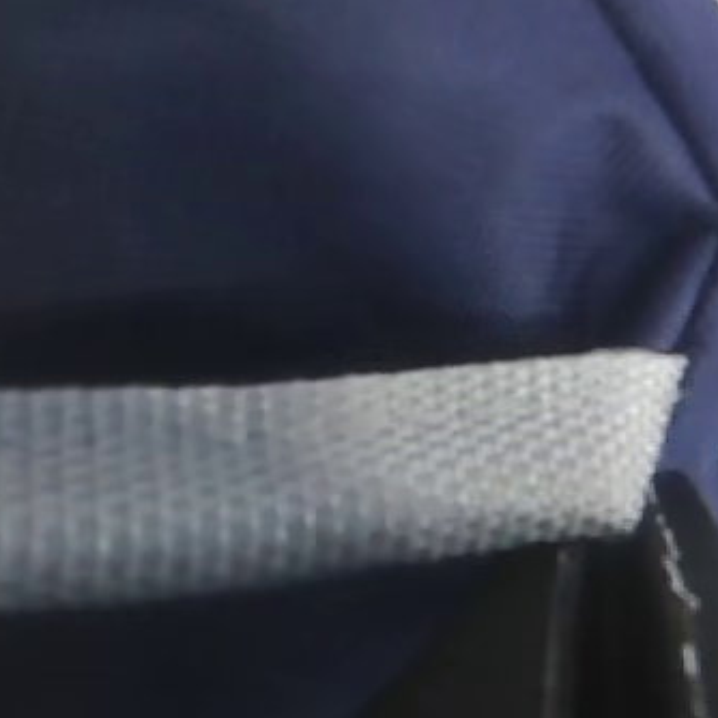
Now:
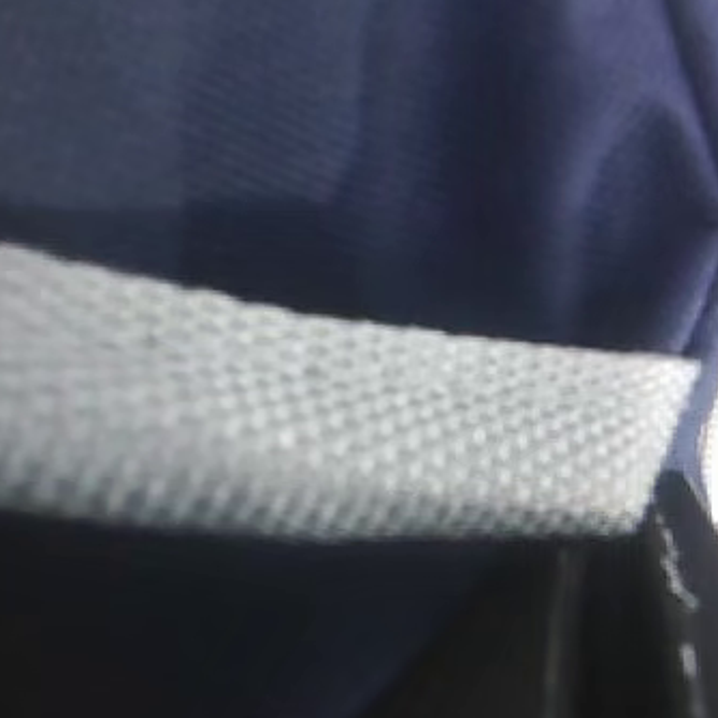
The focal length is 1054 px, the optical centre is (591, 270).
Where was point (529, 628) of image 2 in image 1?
on the gripper
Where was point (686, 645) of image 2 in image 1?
on the gripper
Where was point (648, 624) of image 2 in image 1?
on the gripper
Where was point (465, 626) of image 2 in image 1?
on the gripper
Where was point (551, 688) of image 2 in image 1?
on the gripper
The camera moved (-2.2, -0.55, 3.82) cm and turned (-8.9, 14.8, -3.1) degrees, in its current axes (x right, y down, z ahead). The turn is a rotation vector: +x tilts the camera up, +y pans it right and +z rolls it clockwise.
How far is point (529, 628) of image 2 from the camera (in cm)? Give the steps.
In image 1: it moves with the camera, so can't triangulate
Estimated depth ≈ 8.3 cm
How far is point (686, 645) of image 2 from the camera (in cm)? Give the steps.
In image 1: it moves with the camera, so can't triangulate
Estimated depth ≈ 8.1 cm
